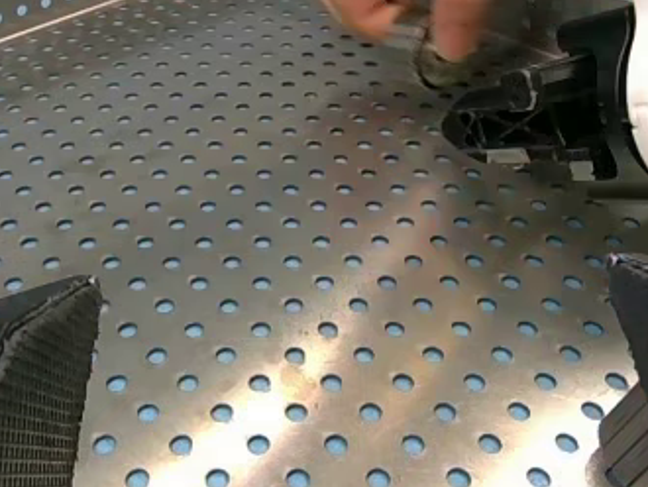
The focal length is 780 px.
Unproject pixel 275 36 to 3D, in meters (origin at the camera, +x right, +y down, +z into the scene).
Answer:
(-0.025, -0.108, 0.400)

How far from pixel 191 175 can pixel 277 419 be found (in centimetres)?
12.0

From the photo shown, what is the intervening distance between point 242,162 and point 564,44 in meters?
0.132

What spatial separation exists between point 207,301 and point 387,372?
0.207ft

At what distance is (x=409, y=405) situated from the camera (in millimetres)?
228

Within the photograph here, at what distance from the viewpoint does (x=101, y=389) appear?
22.7 cm

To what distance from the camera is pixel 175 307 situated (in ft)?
0.829

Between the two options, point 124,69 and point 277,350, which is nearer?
point 277,350

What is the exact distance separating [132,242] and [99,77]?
12.1 cm

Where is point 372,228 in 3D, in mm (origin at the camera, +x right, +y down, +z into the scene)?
(17, -6, 288)

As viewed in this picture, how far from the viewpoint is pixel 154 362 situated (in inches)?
9.28

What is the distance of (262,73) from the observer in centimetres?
37.3

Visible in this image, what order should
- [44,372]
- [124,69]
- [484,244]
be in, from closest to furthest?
[44,372] → [484,244] → [124,69]

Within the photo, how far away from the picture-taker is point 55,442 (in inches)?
3.47

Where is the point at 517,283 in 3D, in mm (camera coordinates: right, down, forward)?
(66, 13, 271)

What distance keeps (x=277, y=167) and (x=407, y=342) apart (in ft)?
0.331

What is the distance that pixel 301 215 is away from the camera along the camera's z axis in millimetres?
292

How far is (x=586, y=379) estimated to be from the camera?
0.783 feet

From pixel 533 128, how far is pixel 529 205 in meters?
0.033

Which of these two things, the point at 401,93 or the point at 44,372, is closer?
the point at 44,372

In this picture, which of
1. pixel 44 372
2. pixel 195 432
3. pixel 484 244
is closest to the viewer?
pixel 44 372

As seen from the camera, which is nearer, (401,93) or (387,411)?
(387,411)

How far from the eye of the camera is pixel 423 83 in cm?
36.7
